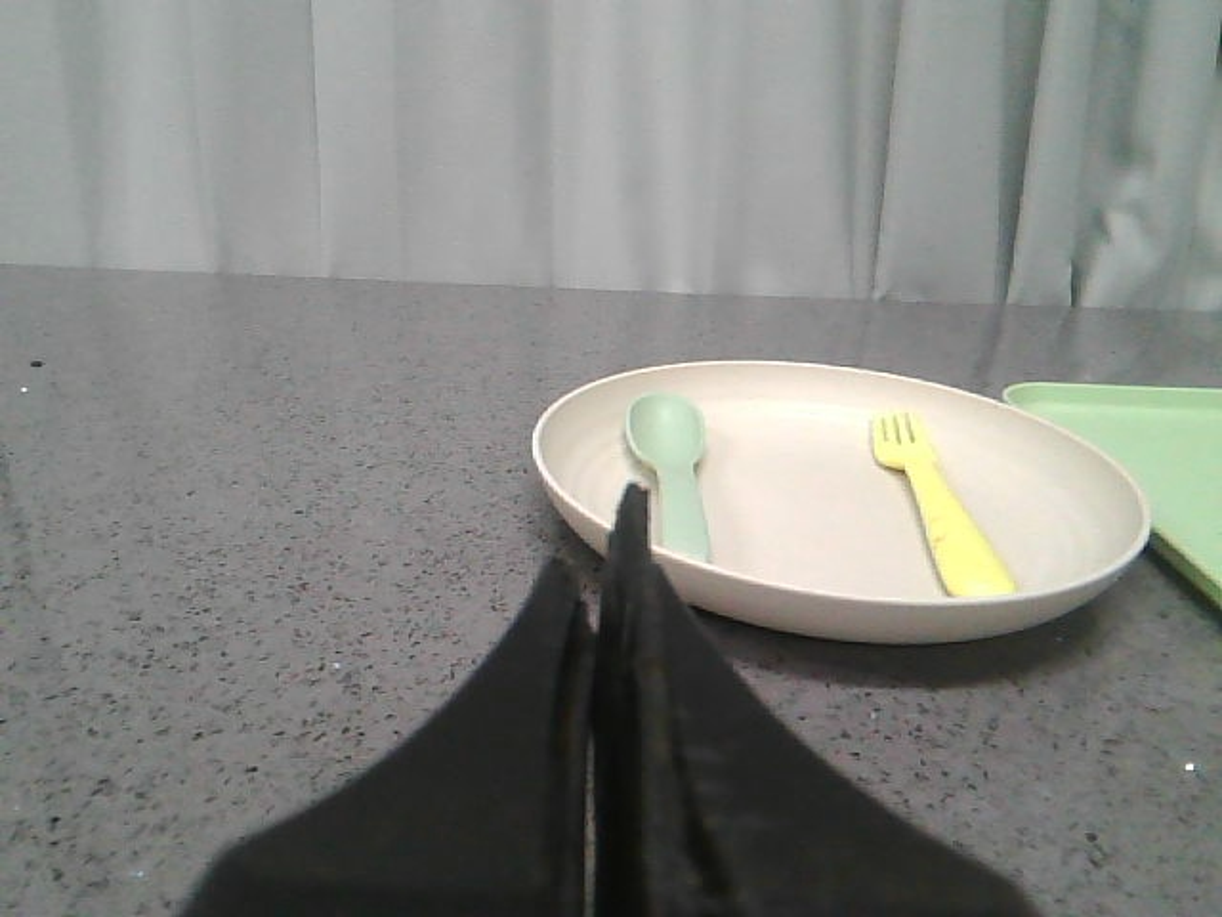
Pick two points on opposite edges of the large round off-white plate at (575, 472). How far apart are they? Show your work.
Physical size ≈ 20.3 cm
Opposite edges: (533, 456), (1141, 550)
Size in the image = √((1141 - 533)² + (550 - 456)²) = 615 px
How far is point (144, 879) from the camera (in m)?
0.199
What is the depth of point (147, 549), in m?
0.331
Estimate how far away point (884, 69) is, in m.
0.700
